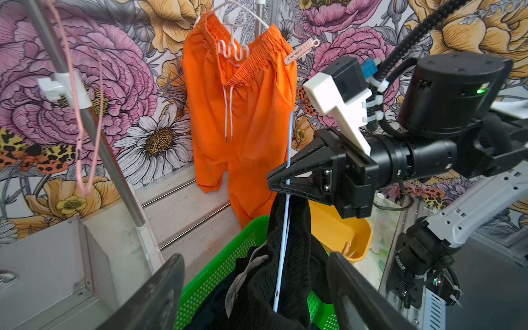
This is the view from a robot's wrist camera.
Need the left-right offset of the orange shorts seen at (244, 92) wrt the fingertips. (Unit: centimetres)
Left by 3.4 cm.

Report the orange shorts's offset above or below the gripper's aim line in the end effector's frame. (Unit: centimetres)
Up by 1.8 cm.

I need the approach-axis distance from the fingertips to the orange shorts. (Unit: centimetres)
43.3 cm.

